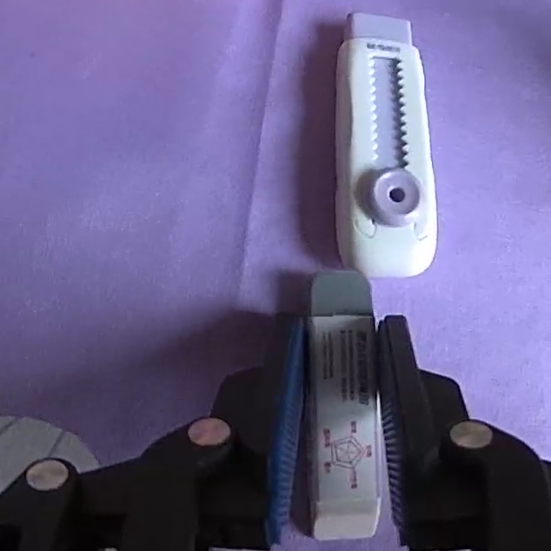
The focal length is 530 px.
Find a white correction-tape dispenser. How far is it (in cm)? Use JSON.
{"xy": [385, 196], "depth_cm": 12.8}
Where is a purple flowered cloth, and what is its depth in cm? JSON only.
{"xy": [47, 196], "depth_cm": 12.7}
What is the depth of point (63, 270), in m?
0.121
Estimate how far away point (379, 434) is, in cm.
11.0
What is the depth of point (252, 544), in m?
0.066
